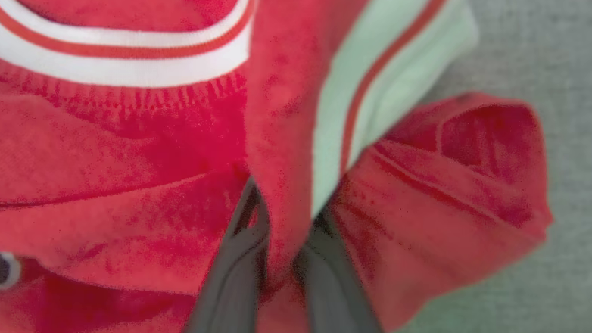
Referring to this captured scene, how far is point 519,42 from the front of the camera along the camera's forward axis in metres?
0.110

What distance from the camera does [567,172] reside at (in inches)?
4.26

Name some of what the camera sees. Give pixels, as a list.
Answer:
- collar (111, 54)

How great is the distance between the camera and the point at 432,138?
104mm

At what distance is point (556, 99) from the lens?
10.8 centimetres

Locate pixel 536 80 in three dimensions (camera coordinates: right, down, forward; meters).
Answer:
(0.070, -0.025, 0.109)

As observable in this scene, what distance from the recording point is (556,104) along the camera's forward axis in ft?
0.355

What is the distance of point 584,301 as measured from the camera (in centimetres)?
10.9

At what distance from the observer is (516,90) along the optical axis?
11.0 cm

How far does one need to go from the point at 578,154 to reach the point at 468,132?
0.108 ft

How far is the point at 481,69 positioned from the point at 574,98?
0.027 metres

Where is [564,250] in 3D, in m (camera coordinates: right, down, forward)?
(0.077, 0.024, 0.109)

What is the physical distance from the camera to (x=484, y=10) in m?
0.111
